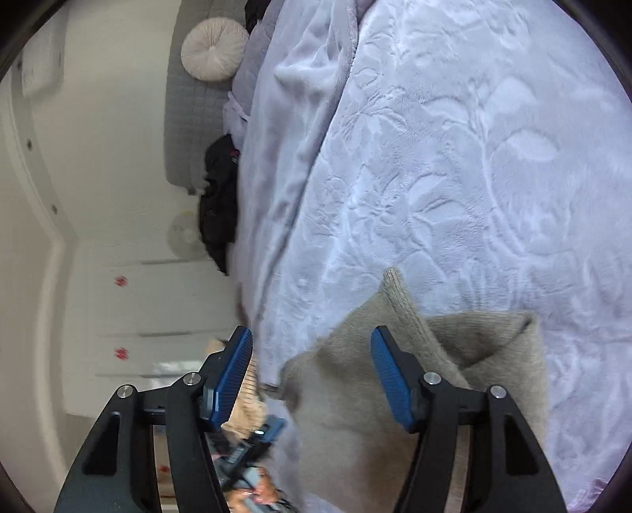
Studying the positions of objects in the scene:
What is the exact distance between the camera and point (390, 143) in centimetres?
18.3

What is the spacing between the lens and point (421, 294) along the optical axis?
16.9 cm

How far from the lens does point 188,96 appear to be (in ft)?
3.221

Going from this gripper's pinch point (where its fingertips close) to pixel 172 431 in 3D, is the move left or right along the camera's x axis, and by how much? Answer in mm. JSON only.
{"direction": "left", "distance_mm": 40}

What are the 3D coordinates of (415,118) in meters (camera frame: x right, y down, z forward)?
(0.084, -0.120, 0.154)

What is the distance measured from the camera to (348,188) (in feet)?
0.778

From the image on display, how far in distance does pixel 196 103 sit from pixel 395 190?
55.79 inches

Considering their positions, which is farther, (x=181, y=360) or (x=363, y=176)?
(x=181, y=360)

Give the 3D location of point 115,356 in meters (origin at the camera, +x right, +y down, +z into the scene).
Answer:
(-1.654, 0.753, 1.452)

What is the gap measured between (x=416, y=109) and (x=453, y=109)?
0.125 feet

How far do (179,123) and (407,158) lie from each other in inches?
60.30

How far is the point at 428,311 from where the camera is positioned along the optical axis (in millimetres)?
162

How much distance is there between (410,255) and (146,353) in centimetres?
216.4

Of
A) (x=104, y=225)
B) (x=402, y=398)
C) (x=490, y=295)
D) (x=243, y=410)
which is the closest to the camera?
(x=402, y=398)

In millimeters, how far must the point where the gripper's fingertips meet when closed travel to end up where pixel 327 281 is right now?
169

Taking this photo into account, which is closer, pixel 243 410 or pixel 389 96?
pixel 389 96

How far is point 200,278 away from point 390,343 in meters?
2.234

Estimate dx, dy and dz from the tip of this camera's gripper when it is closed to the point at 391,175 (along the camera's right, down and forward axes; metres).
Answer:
(0.068, -0.116, 0.059)

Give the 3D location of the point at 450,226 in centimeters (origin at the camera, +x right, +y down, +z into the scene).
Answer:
(9.4, -2.8, 14.3)

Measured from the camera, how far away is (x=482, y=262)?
12.1cm

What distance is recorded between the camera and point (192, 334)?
185.2cm

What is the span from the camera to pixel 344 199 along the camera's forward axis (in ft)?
0.811

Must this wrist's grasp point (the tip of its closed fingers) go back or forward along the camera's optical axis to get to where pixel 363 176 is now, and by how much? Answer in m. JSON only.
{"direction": "forward", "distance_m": 0.090}

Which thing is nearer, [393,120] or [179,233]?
[393,120]

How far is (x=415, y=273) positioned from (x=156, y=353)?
6.999ft

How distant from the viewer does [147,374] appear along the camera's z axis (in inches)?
60.64

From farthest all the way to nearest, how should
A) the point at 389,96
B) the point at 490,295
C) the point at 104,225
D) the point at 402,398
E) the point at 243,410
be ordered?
the point at 104,225 > the point at 243,410 > the point at 389,96 > the point at 490,295 > the point at 402,398
